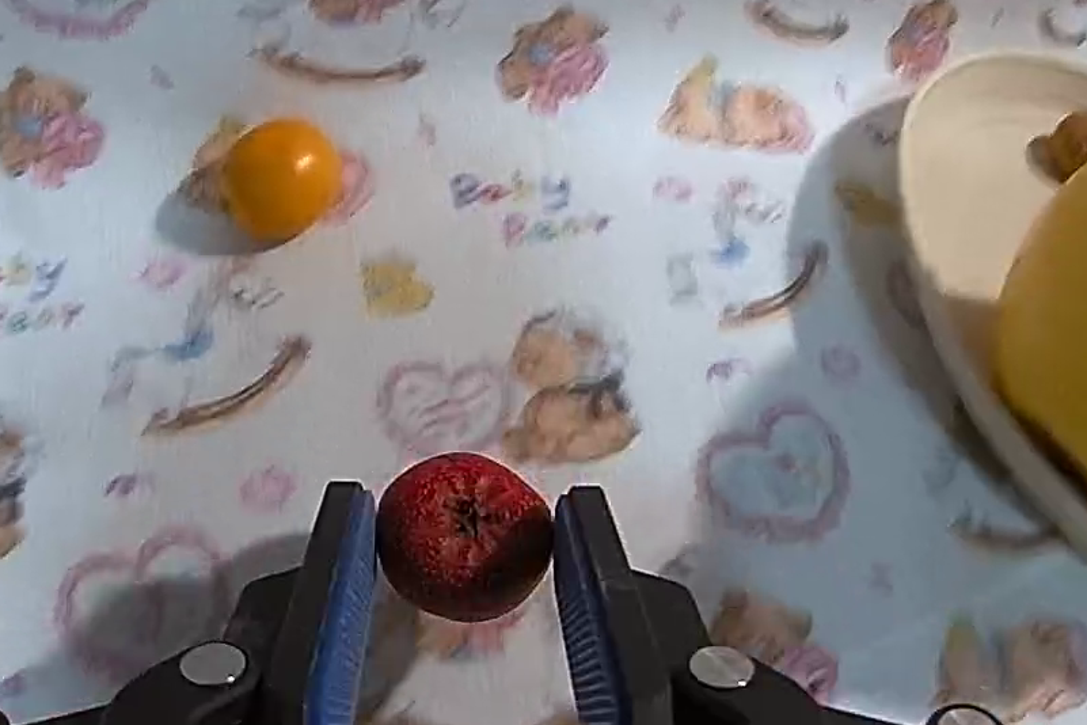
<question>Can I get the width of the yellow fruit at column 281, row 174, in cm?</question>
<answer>A grasp on the yellow fruit at column 281, row 174 requires a jaw opening of about 2.9 centimeters.</answer>
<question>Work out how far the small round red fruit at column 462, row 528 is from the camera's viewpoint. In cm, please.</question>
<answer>In this image, the depth of the small round red fruit at column 462, row 528 is roughly 11.4 centimeters.</answer>
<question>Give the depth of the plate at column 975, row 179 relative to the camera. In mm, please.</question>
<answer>The depth of the plate at column 975, row 179 is 211 millimeters.</answer>
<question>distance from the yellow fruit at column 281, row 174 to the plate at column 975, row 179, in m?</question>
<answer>The distance of the yellow fruit at column 281, row 174 from the plate at column 975, row 179 is about 0.196 meters.</answer>
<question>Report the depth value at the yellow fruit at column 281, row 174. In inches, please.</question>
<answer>The yellow fruit at column 281, row 174 lies at roughly 7.4 inches from the camera.</answer>
